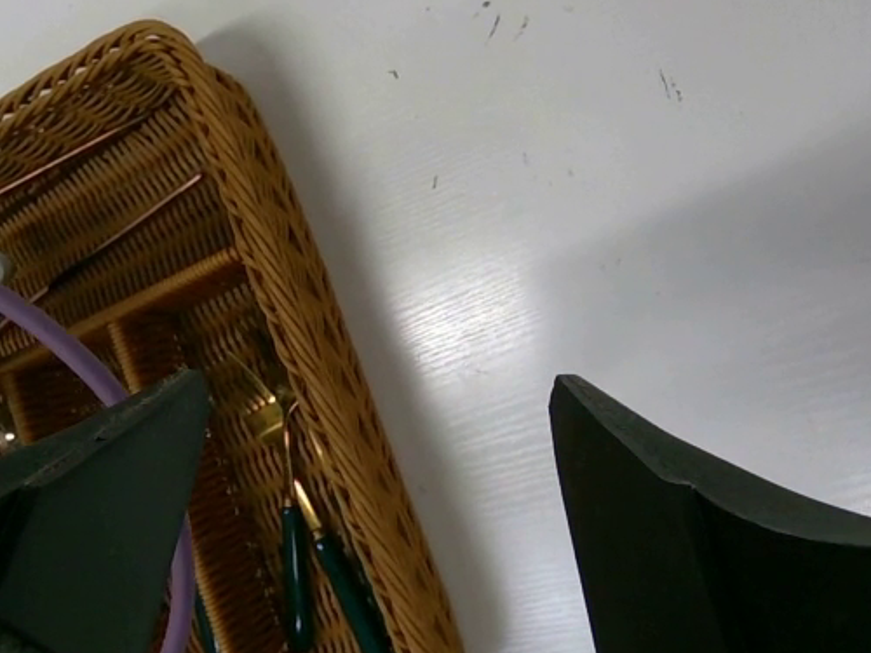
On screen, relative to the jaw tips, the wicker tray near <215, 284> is higher.
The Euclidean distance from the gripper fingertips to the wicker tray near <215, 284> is 22.8 centimeters.
